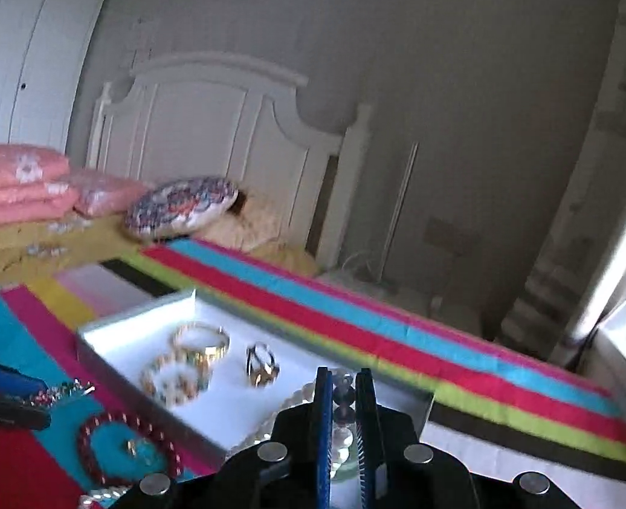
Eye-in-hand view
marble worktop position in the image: not in this picture
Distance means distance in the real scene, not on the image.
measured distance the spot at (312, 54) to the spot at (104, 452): 1393mm
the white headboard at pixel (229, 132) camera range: 1419mm
